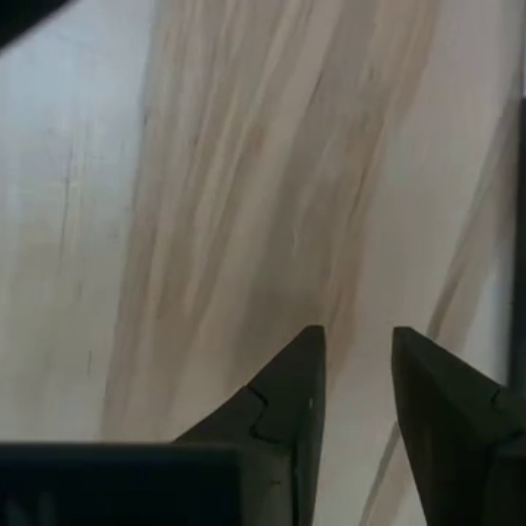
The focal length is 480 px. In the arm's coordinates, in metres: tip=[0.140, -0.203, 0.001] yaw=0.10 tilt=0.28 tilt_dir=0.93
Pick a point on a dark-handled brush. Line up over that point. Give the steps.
Dark-handled brush: pixel (525, 190)
Where the gripper would land: (342, 327)
Gap right in the picture ~ 0.050 m
Gap up in the picture ~ 0.036 m
Picture right, in the arm's axes = (cos(yaw), sin(yaw)) = (cos(0.10), sin(0.10)) = (0.995, 0.100)
Picture up, in the arm's axes = (-sin(yaw), cos(yaw)) = (-0.100, 0.995)
Move = gap right * picture right + gap up * picture up = 0.050 * (0.995, 0.100) + 0.036 * (-0.100, 0.995) = (0.046, 0.041) m
Target = tip + move = (0.140, -0.203) + (0.046, 0.041) = (0.186, -0.162) m
Length of the move = sqrt(0.046**2 + 0.041**2) = 0.062 m
Lined up to begin with (within 0.02 m)? 0.062 >= 0.02, so no
